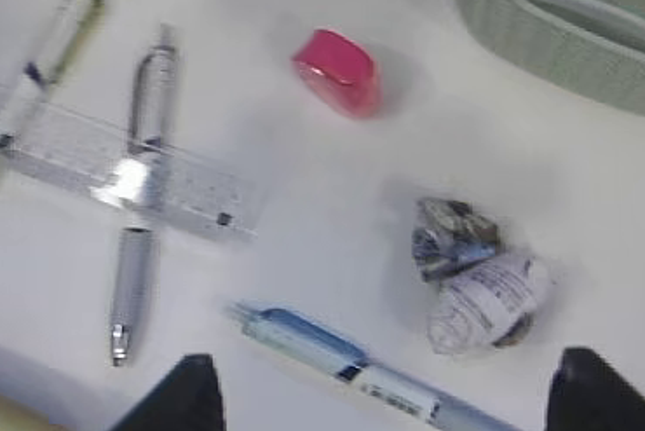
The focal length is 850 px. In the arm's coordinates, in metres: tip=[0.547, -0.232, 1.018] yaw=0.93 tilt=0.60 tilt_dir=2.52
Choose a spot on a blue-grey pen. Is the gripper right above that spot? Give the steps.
Blue-grey pen: pixel (384, 386)
Where the gripper would land: (374, 353)
Offset right in the picture ~ 0.004 m
Offset up in the picture ~ -0.013 m
Picture right, in the arm's axes = (cos(yaw), sin(yaw)) = (cos(0.93), sin(0.93)) = (0.598, 0.802)
Picture up, in the arm's axes = (-sin(yaw), cos(yaw)) = (-0.802, 0.598)
Move = offset right * picture right + offset up * picture up = 0.004 * (0.598, 0.802) + (-0.013) * (-0.802, 0.598) = (0.013, -0.005) m
Target = tip + move = (0.547, -0.232) + (0.013, -0.005) = (0.560, -0.237) m
Length of the move = sqrt(0.013**2 + (-0.005)**2) = 0.014 m
Lined up (within 0.02 m)? 0.014 < 0.02, so yes
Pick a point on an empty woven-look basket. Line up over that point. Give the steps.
Empty woven-look basket: pixel (611, 37)
Where the gripper would land: (374, 353)
Offset right in the picture ~ 0.084 m
Offset up in the picture ~ 0.111 m
Picture right, in the arm's axes = (cos(yaw), sin(yaw)) = (cos(0.93), sin(0.93)) = (0.598, 0.802)
Picture up, in the arm's axes = (-sin(yaw), cos(yaw)) = (-0.802, 0.598)
Move = offset right * picture right + offset up * picture up = 0.084 * (0.598, 0.802) + 0.111 * (-0.802, 0.598) = (-0.039, 0.134) m
Target = tip + move = (0.547, -0.232) + (-0.039, 0.134) = (0.508, -0.098) m
Length of the move = sqrt((-0.039)**2 + 0.134**2) = 0.140 m
Lined up to begin with (within 0.02 m)? 0.140 >= 0.02, so no
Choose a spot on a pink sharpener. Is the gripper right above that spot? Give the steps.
Pink sharpener: pixel (335, 72)
Where the gripper would land: (374, 353)
Offset right in the picture ~ -0.015 m
Offset up in the picture ~ 0.112 m
Picture right, in the arm's axes = (cos(yaw), sin(yaw)) = (cos(0.93), sin(0.93)) = (0.598, 0.802)
Picture up, in the arm's axes = (-sin(yaw), cos(yaw)) = (-0.802, 0.598)
Move = offset right * picture right + offset up * picture up = -0.015 * (0.598, 0.802) + 0.112 * (-0.802, 0.598) = (-0.099, 0.055) m
Target = tip + move = (0.547, -0.232) + (-0.099, 0.055) = (0.448, -0.177) m
Length of the move = sqrt((-0.099)**2 + 0.055**2) = 0.113 m
Lined up (within 0.02 m)? 0.113 >= 0.02, so no
